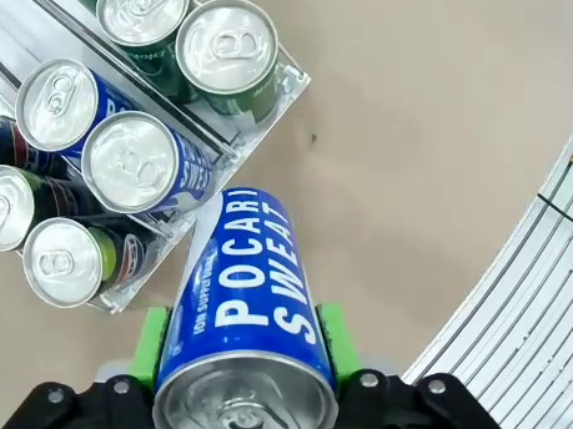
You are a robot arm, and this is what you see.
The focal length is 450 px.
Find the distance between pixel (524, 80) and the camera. ~36.0 cm
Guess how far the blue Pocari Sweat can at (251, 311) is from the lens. ~11.3 cm
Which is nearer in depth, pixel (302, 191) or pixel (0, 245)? pixel (0, 245)
